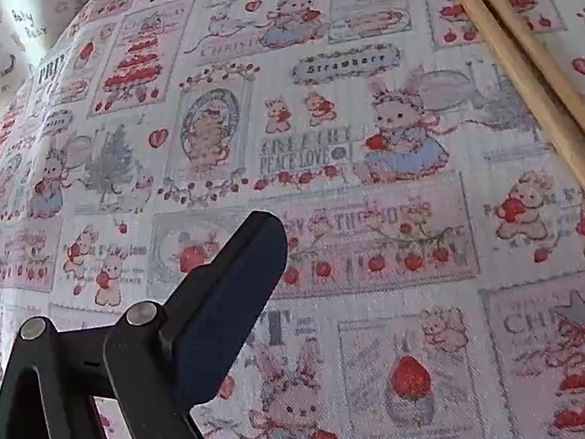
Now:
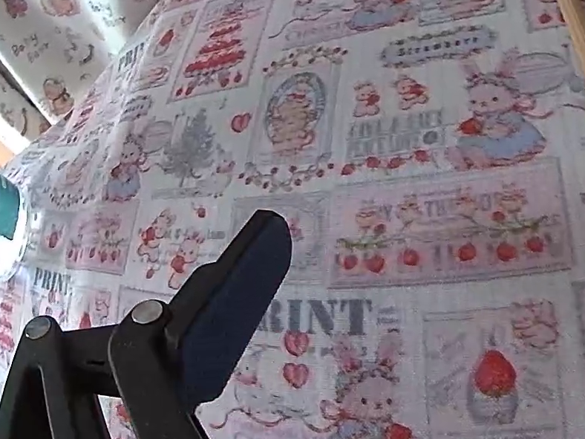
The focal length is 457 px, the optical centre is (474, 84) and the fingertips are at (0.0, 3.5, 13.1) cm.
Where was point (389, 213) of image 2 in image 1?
[302, 226]
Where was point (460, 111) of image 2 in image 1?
[367, 127]
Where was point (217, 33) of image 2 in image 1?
[135, 48]
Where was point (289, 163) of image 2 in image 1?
[205, 179]
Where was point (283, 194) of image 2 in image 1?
[200, 209]
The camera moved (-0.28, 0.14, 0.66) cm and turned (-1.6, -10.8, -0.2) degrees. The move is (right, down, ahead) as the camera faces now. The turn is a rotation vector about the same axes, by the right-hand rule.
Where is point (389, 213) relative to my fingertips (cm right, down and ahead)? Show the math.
In image 1: (302, 226)
Lens distortion: too large to triangulate
Estimated depth: about 13.7 cm
Right of the camera: about -2.7 cm
Down from the camera: about 4.0 cm
From the fingertips = (right, down, depth) - fingertips = (-2.7, 4.0, 13.7) - (0.0, 3.5, 13.1) = (-2.7, 0.5, 0.6) cm
Between the fingers? maybe
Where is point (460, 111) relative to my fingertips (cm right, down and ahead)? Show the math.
In image 1: (367, 127)
Lens distortion: small
With the camera's turn undone = (367, 127) rotated by (1.6, 10.8, 0.2) degrees = (455, 113)
Disparity in x = 455 - 460 = -5 px, too small to triangulate
Estimated depth: about 15.5 cm
Right of the camera = (x - centre x) * depth / focal length = (460 - 474) * 15.5 / 457 = -0.5 cm
Down from the camera = (y - centre y) * depth / focal length = (111 - 84) * 15.5 / 457 = 0.9 cm
From the fingertips = (right, down, depth) - fingertips = (-0.5, 0.9, 15.5) - (0.0, 3.5, 13.1) = (-0.5, -2.6, 2.4) cm
Between the fingers? no
